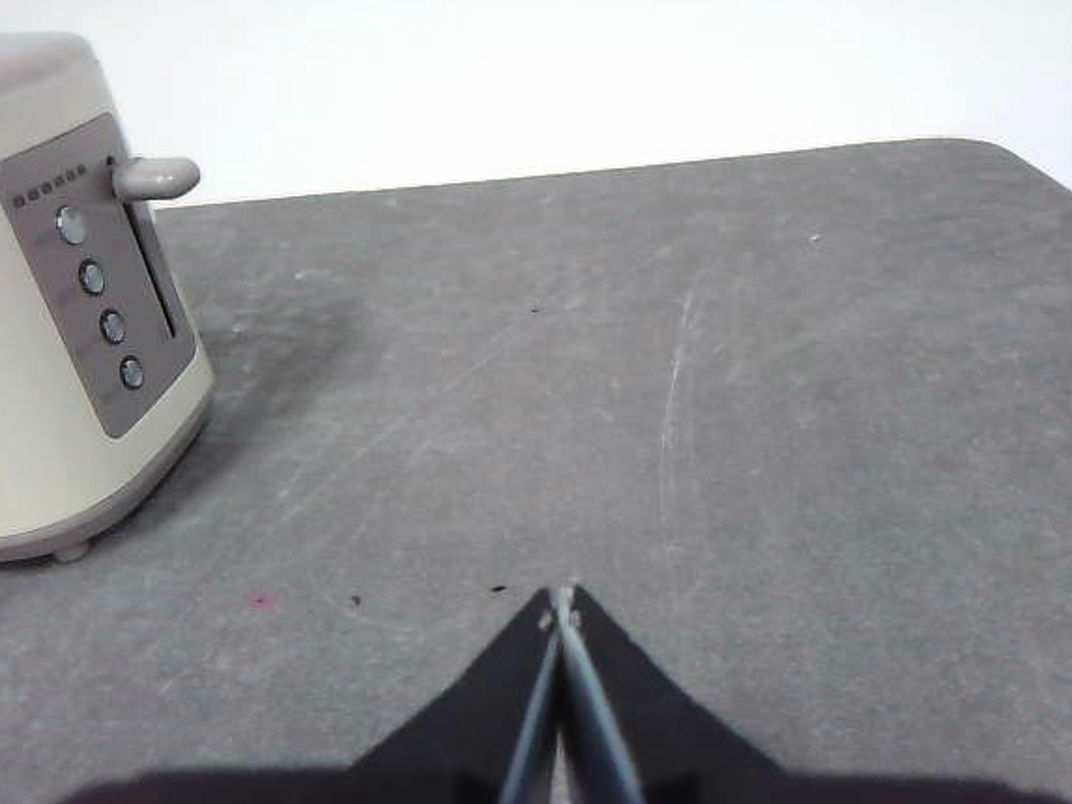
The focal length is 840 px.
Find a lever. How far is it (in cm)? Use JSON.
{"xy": [141, 178], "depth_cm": 32.9}
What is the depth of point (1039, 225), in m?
0.540
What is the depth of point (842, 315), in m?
0.465
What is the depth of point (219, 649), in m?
0.295
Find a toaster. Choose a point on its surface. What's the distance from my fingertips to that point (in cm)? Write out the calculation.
Where the fingertips would meet: pixel (567, 648), depth: about 12.3 cm
Toaster: pixel (83, 382), depth: about 32.1 cm
Ahead = object depth - fingertip depth = 32.1 - 12.3 = 19.8 cm
Right of the fingertips: about -18.2 cm
Down from the fingertips: about -5.4 cm
Distance = sqrt(ahead^2 + right^2 + down^2) = sqrt(19.8^2 + (-18.2)^2 + (-5.4)^2) = 27.4 cm
